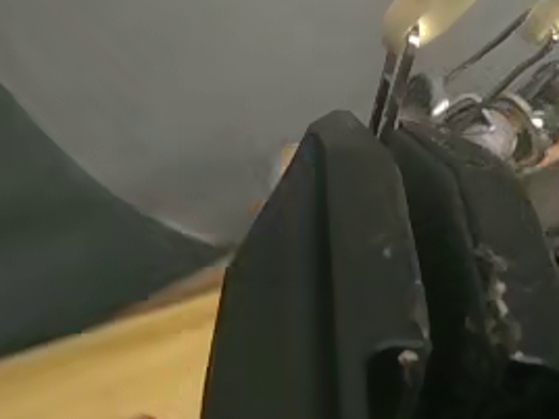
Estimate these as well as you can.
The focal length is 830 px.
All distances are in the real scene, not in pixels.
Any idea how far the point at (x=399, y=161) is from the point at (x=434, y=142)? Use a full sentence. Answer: From the point at (x=399, y=161) to the point at (x=434, y=142) it is 0.5 centimetres.
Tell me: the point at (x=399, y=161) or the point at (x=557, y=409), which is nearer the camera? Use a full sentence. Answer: Looking at the point at (x=399, y=161) and the point at (x=557, y=409), the camera sits closer to the point at (x=557, y=409).
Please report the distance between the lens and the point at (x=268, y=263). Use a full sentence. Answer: From the viewpoint of this photo, the point at (x=268, y=263) is 7.3 centimetres away.
